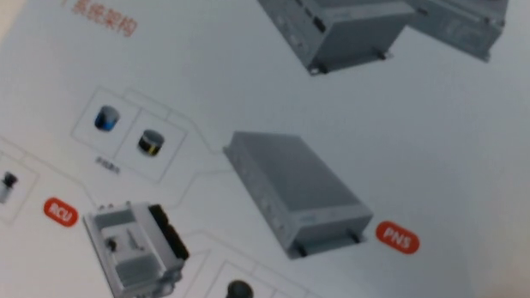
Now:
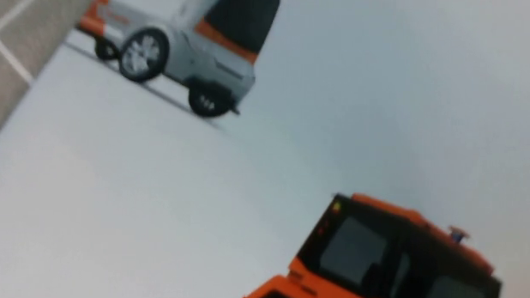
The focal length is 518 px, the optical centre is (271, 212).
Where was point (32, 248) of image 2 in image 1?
out of view
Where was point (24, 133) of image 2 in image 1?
out of view
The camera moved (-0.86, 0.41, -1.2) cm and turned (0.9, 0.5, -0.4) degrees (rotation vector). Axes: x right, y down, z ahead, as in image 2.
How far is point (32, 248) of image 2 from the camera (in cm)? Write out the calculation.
Same point in image 1: out of view, so can't triangulate
Depth ≈ 16.6 cm
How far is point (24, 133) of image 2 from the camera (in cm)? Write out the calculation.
Same point in image 1: out of view, so can't triangulate
Depth ≈ 17.8 cm
